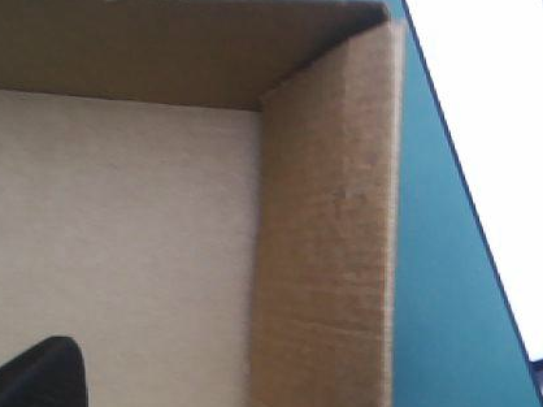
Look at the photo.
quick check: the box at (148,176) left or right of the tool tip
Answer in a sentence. The side of the gripper that the box at (148,176) is on is the left.
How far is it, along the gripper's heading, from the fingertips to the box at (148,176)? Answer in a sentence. The axial distance from the jaws to the box at (148,176) is 0.177 m.
